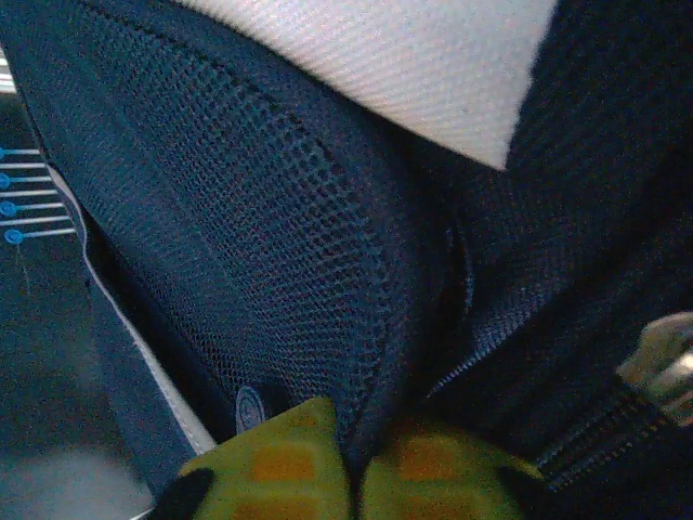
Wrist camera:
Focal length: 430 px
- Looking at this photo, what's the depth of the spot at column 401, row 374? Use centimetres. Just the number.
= 7.0
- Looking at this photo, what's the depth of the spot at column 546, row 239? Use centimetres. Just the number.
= 6.2
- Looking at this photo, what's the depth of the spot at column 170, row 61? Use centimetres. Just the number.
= 8.4
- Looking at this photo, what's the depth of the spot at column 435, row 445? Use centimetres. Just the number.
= 7.0
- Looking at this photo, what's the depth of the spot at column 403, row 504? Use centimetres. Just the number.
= 5.6
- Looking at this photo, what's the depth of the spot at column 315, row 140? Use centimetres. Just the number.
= 6.8
